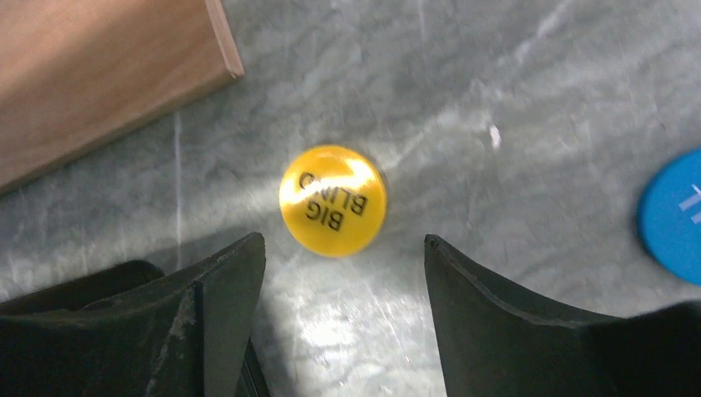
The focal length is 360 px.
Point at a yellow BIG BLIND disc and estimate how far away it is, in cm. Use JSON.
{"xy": [332, 198], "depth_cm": 15.9}
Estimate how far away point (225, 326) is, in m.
0.10
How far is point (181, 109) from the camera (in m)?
0.18
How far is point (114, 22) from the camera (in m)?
0.17
